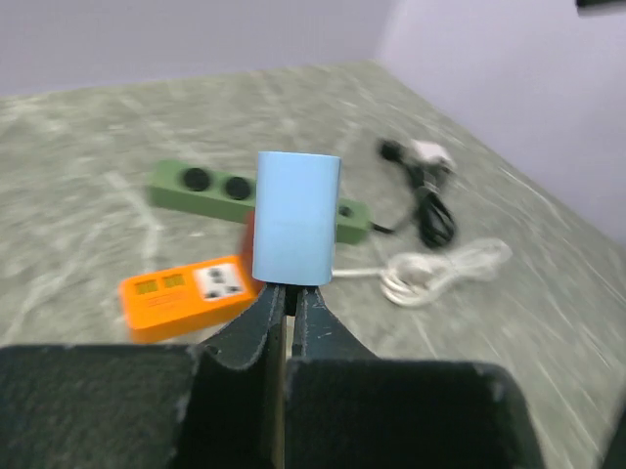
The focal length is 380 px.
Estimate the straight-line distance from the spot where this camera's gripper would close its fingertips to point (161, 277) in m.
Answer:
0.213

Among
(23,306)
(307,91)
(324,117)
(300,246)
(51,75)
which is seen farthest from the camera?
(307,91)

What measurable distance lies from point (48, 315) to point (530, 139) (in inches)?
30.56

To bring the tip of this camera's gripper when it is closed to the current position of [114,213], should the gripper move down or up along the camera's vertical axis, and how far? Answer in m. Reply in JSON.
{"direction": "up", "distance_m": 0.042}

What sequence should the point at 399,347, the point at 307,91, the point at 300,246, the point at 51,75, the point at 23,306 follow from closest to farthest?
1. the point at 300,246
2. the point at 23,306
3. the point at 399,347
4. the point at 51,75
5. the point at 307,91

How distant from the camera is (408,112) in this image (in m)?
0.741

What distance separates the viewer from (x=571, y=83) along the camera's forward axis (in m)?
0.634

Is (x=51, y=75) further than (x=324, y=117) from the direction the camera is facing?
No

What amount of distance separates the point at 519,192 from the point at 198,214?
54.7 cm

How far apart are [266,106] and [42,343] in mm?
448

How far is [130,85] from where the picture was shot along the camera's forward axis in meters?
0.540

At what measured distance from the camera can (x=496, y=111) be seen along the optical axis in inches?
28.84

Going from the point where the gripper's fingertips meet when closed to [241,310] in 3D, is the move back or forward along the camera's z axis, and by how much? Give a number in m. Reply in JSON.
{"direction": "forward", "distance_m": 0.192}

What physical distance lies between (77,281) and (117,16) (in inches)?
13.95

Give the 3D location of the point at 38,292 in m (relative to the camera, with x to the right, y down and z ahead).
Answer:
(-0.228, 0.046, 0.316)

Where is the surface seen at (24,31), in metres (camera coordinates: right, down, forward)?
(-0.326, -0.233, 0.431)

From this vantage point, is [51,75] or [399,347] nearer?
[399,347]

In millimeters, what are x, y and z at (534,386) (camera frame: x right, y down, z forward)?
(234, 157, 398)

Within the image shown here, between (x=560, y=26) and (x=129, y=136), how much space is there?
0.687 meters

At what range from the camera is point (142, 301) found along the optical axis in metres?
0.304

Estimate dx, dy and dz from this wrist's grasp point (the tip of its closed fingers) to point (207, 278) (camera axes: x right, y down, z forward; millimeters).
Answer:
(-85, 19, 186)

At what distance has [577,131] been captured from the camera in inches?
25.55

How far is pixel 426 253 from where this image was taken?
487 millimetres

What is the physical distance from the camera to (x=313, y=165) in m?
0.118

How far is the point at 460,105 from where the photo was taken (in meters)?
0.781

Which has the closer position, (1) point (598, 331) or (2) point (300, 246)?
(2) point (300, 246)

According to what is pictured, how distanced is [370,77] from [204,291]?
25.42 inches
